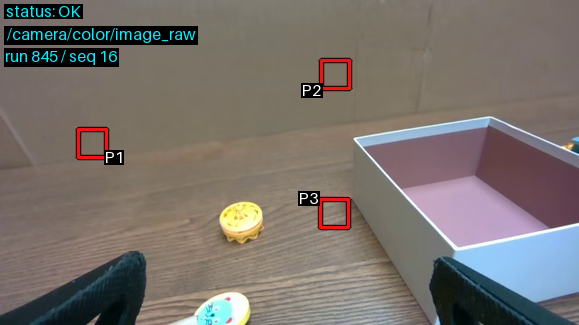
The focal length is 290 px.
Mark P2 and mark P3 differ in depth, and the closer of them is mark P3.
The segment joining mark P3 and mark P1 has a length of 19.1 inches.
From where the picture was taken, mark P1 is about 22.1 inches away.
